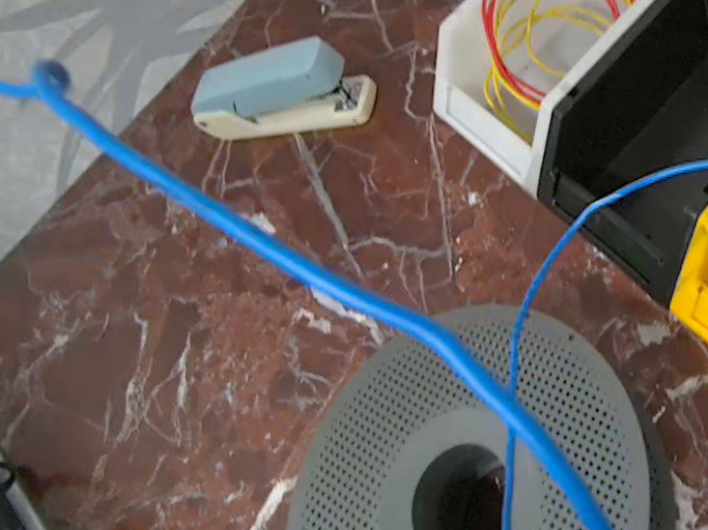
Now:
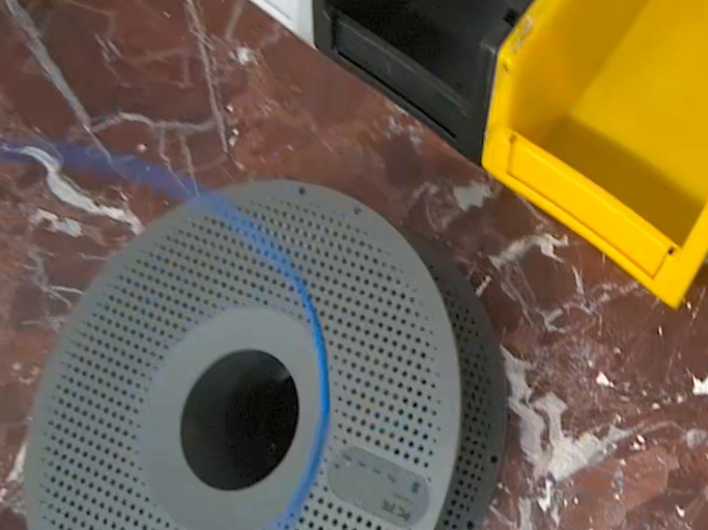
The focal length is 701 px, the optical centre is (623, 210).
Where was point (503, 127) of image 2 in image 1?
[693, 278]
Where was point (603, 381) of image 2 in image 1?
out of view
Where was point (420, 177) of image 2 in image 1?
[609, 312]
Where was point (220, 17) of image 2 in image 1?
[457, 166]
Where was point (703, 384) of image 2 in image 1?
out of view
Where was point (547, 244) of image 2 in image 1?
out of view
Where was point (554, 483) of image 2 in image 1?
out of view
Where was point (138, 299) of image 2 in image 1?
[390, 391]
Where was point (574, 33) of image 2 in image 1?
out of view
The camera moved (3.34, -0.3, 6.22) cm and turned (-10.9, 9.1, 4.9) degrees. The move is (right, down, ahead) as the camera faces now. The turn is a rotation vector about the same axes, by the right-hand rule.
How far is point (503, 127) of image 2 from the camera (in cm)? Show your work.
In image 1: (693, 278)
Lens distortion: small
Corrected for the turn = (693, 278) rotated by (10.9, -9.1, -4.9) degrees = (581, 143)
Disparity in x = 581 − 503 = 78 px
Pixels from centre = 581 − 623 = -42 px
Depth = (focal length × move right − pixels from centre × move ahead) ÷ disparity = (701 × 3.34 − (-42) × 6.22) ÷ 78 = (2341.34 − (-261.24)) ÷ 78 = 2602.58 ÷ 78 = 33.4 cm
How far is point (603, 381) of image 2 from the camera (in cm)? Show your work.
In image 1: out of view, so can't triangulate
Depth ≈ 34.8 cm
